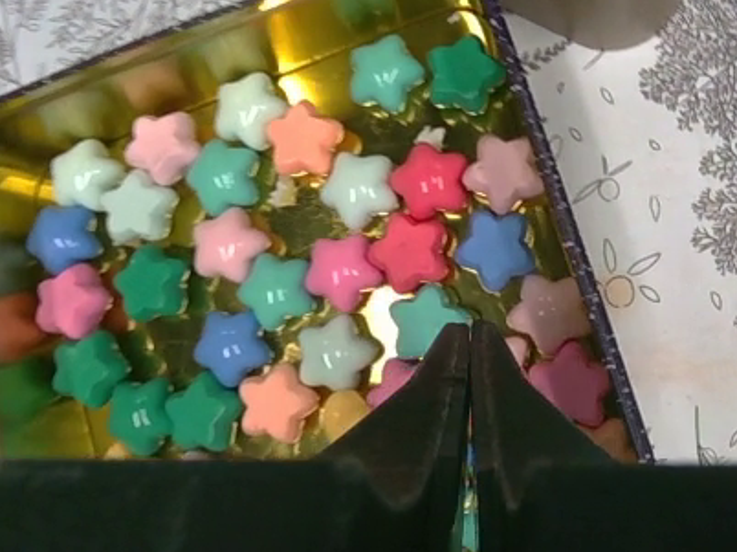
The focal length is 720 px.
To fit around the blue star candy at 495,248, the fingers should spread 2.0 centimeters.
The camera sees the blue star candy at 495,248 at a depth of 20.6 centimeters.
